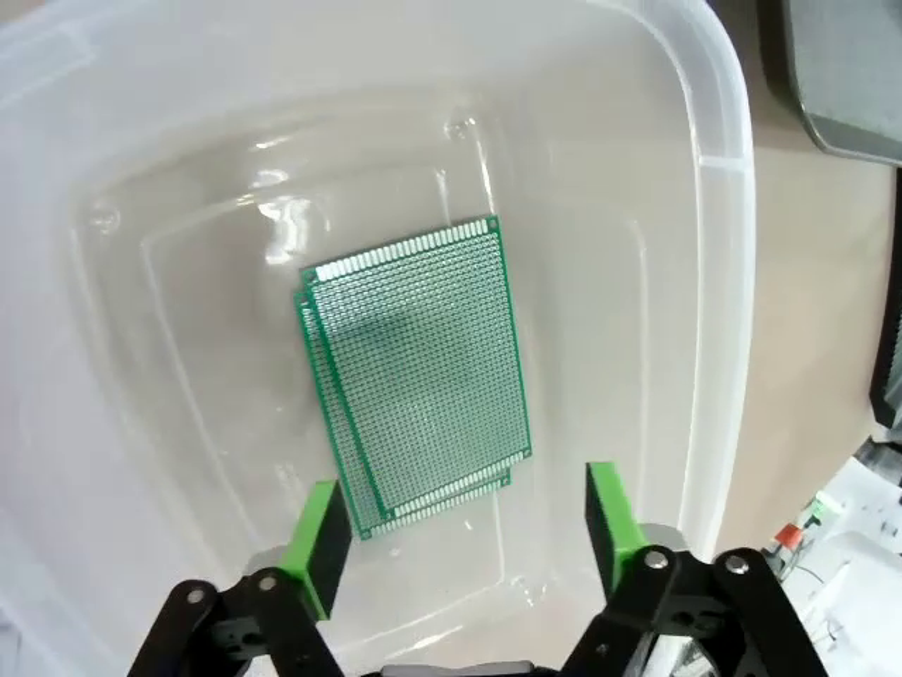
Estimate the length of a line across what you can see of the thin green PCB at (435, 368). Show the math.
True span ≈ 8.0 cm
Opposite edges: (338, 397), (516, 344)
Span in the image = √((516 - 338)² + (397 - 344)²) = 186 px
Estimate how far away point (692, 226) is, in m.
0.136
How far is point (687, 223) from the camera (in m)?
0.137
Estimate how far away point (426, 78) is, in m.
0.168
